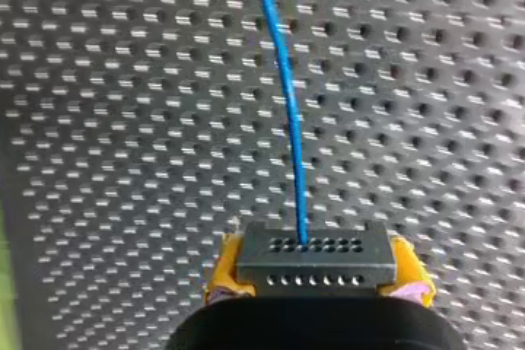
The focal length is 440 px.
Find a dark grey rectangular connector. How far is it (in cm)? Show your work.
Position in the image: (343, 266)
Endpoints: (238, 259), (394, 259)
Size in the image = 394 - 238 = 156 px
True size: about 4.0 cm
Distance from the camera = focal length * true size / size in the image = 440 * 4.0 / 156 = 11.3 cm
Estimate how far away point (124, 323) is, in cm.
37.0
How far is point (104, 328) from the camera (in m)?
0.377
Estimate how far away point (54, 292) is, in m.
0.369
